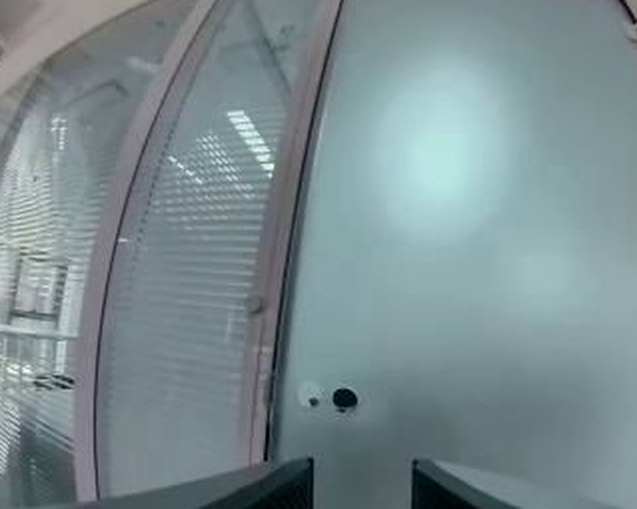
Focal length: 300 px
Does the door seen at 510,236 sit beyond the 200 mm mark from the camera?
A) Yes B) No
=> A
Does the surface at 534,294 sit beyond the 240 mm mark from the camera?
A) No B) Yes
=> B
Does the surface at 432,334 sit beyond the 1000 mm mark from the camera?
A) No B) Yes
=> A
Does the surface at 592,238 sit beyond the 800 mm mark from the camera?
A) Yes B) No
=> B
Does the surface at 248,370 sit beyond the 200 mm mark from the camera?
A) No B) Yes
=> B
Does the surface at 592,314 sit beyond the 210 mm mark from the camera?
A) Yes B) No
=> A
